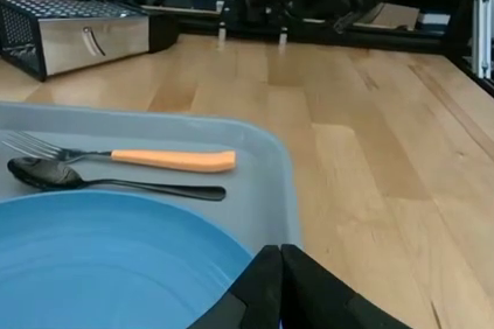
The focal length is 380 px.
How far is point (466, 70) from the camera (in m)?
0.645
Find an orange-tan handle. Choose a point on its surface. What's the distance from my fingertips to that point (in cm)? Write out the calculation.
Where the fingertips would meet: at (278, 260), depth ≈ 11.0 cm
Orange-tan handle: at (187, 161), depth ≈ 33.8 cm
Ahead = object depth - fingertip depth = 33.8 - 11.0 = 22.8 cm
Right of the fingertips ≈ -6.0 cm
Down from the fingertips ≈ -4.9 cm
Straight-line distance = sqrt(ahead^2 + right^2 + down^2) = sqrt(22.8^2 + (-6.0)^2 + (-4.9)^2) = 24.1 cm
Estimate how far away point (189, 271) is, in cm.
24.2
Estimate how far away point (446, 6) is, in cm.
88.1
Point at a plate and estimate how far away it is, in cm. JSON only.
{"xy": [96, 261], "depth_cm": 24.5}
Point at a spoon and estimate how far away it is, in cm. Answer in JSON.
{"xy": [47, 174], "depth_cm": 29.8}
